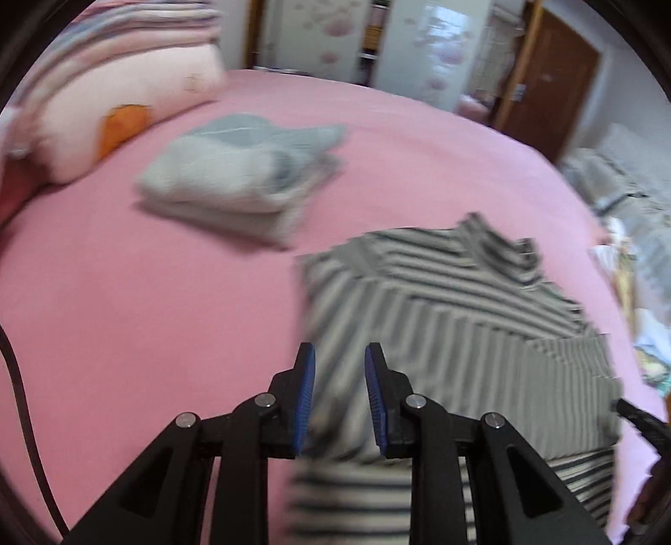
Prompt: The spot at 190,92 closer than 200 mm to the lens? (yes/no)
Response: No

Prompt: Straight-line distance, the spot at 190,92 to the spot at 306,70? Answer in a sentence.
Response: Between the spot at 190,92 and the spot at 306,70, the distance is 1530 mm.

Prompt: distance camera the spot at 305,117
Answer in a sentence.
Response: The spot at 305,117 sits 591 mm from the camera.

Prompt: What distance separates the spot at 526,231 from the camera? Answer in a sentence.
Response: The estimated depth of the spot at 526,231 from the camera is 395 mm.

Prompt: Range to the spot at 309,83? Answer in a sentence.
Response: The distance between the camera and the spot at 309,83 comes out to 998 mm.

